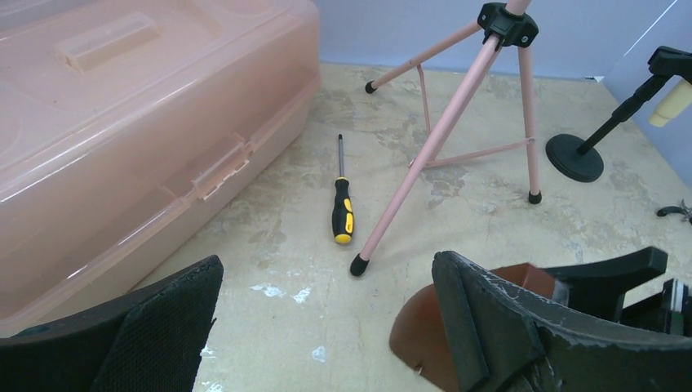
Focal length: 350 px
1. Which of these two is further from the camera: pixel [102, 322], pixel [515, 187]?
pixel [515, 187]
2. Estimate how far from the lens pixel [236, 238] is.
about 448 mm
3. If I'm looking through this camera, how far away is pixel [394, 158]?
about 578 mm
4. Quick one: depth of pixel [352, 266]?
about 445 mm
5. Pick the nearer of pixel [668, 305] and pixel [324, 123].
pixel [668, 305]
6. Give the 3D distance separating pixel [668, 305] and pixel [324, 123].
about 485 mm
7. Estimate the true distance between pixel [394, 158] and pixel [515, 187].
about 215 mm
